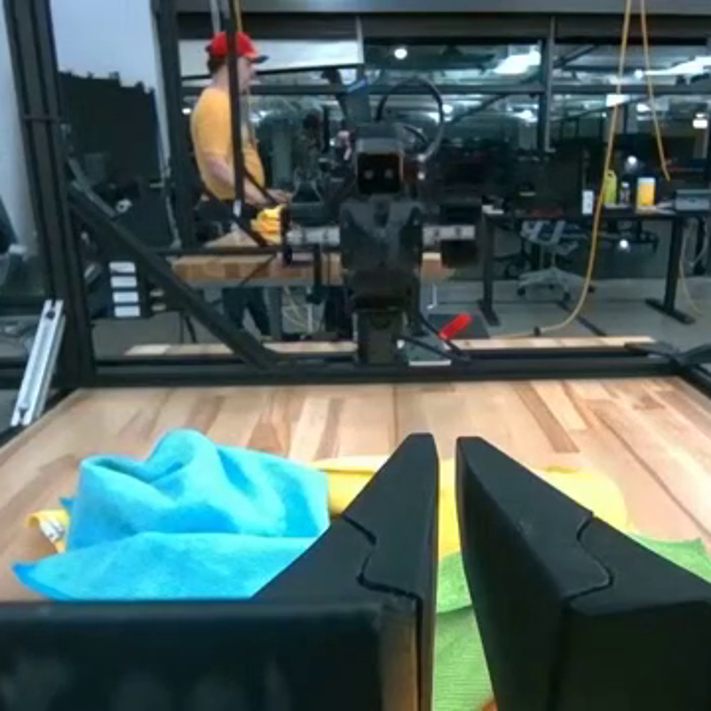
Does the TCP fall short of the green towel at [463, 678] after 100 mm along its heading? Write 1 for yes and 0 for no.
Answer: 1
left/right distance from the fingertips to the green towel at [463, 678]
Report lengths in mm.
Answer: 21 mm to the right
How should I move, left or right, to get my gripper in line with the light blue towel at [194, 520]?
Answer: left
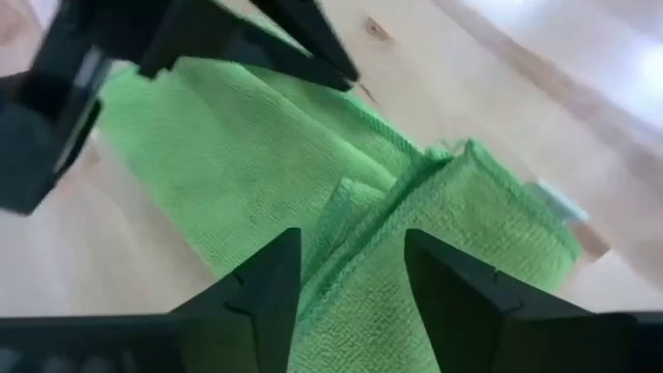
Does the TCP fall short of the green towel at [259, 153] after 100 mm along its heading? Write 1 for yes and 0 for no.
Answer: 0
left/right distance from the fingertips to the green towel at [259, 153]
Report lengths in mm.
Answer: 46 mm to the left
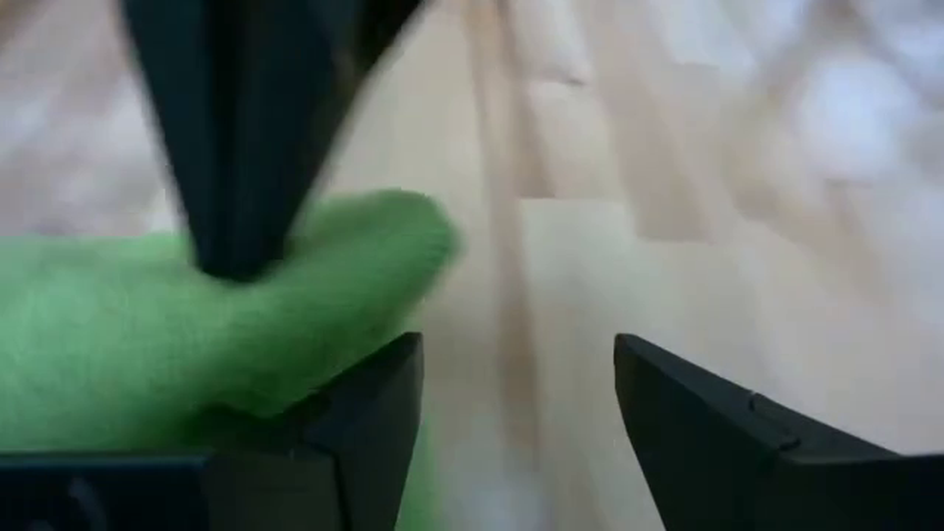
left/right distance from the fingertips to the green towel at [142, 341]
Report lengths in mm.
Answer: 58 mm to the left
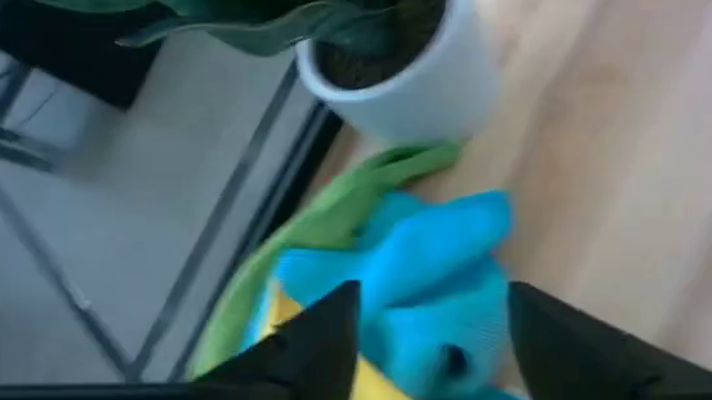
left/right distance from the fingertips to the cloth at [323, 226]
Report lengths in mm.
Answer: 54 mm to the left
